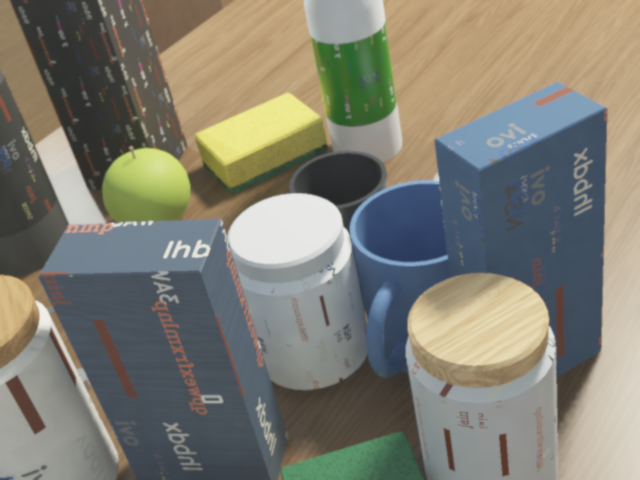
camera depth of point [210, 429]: 19.6 inches
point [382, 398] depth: 22.4 inches
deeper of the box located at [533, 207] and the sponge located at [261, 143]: the sponge
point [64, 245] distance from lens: 18.0 inches
